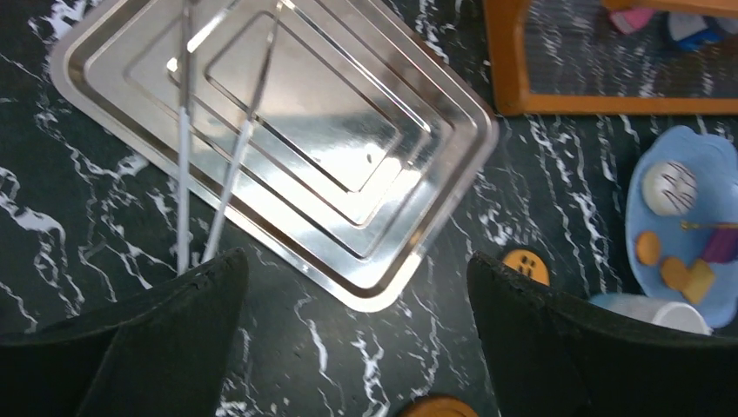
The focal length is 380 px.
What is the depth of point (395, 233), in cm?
37.4
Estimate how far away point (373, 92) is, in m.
0.38
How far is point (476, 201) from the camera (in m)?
0.41
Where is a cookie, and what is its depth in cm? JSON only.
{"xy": [647, 242], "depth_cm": 46.8}
